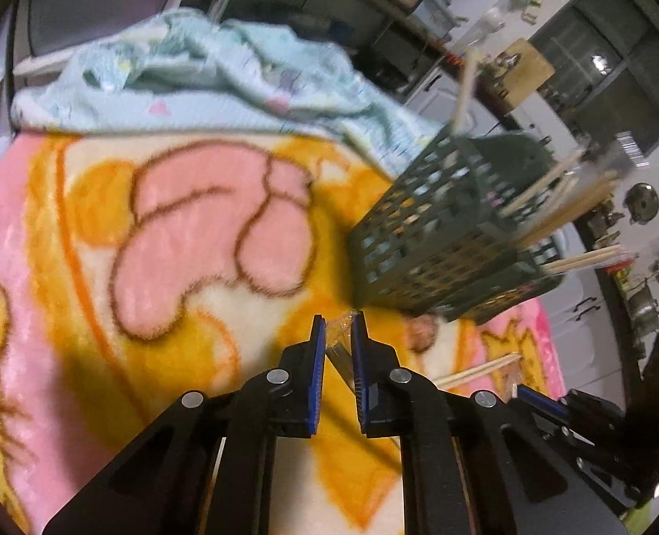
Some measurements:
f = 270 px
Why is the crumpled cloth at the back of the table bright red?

It isn't bright red; the crumpled cloth is pale blue with small printed patterns.

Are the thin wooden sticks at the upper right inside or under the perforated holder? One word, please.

Inside

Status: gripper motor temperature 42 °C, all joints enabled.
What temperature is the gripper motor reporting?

The gripper motor is reporting 42 °C.

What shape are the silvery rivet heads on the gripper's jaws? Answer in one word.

Round

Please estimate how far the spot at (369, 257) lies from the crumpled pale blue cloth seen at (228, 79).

My estimate is 0.220 m.

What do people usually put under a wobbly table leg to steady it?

A folded piece of paper or cardboard

